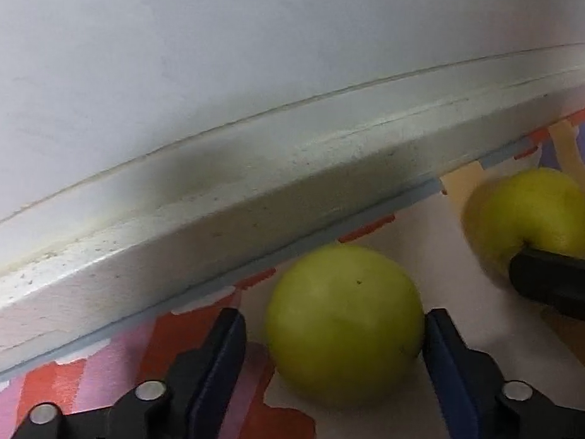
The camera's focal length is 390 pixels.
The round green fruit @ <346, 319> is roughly 1.7 inches across.
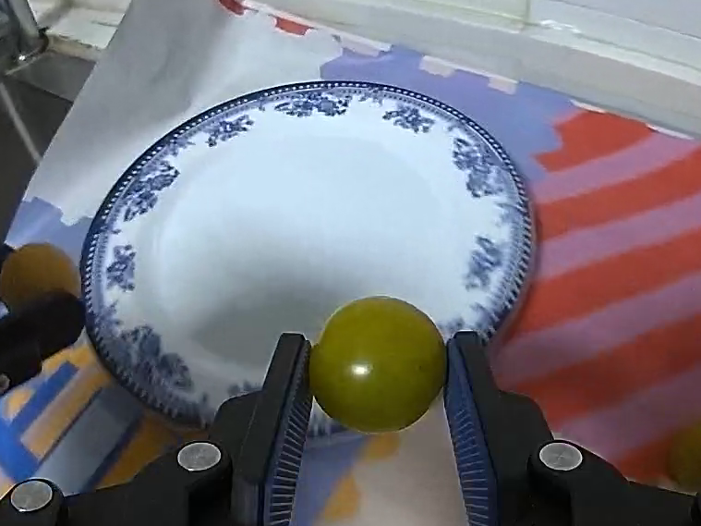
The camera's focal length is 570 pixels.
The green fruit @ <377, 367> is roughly 1.0 inches across.
